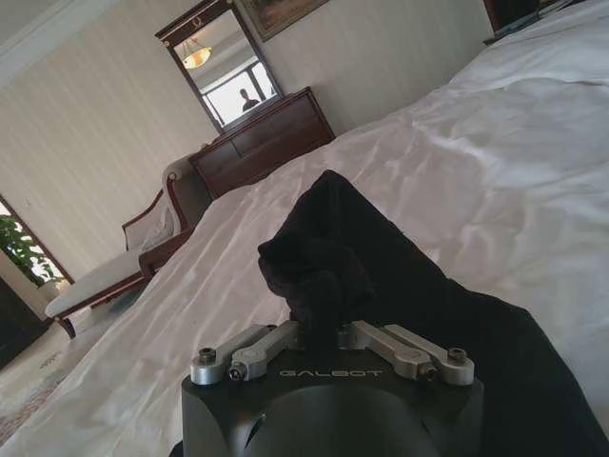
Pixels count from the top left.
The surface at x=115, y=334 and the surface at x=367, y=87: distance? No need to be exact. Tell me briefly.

Around 3.1 m.

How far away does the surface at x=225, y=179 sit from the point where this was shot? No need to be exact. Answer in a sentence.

Its depth is about 3.2 m.

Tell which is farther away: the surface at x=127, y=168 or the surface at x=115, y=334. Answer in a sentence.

The surface at x=127, y=168 is further away.

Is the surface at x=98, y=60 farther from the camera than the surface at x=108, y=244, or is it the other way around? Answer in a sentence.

The more distant is the surface at x=108, y=244.

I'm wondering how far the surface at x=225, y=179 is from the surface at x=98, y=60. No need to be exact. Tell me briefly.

Around 1.6 m.

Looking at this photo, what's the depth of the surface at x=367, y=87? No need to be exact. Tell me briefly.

About 3.3 m from the camera.

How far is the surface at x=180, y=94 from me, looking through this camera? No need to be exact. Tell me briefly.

About 3.4 m.

